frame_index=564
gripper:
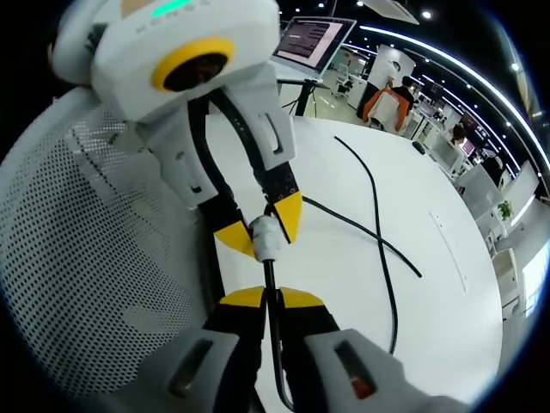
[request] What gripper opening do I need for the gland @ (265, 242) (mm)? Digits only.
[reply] 21
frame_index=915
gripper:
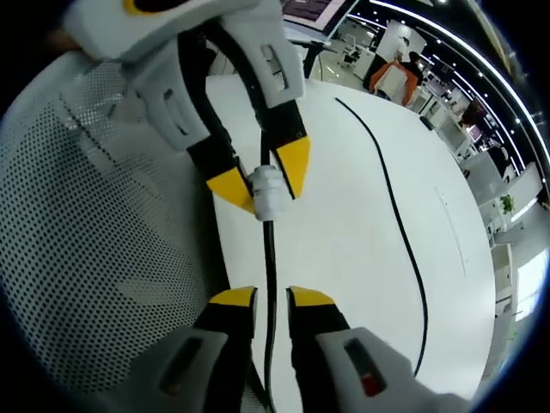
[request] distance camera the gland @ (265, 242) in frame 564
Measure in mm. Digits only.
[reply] 118
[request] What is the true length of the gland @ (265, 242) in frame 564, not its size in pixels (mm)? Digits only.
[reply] 32
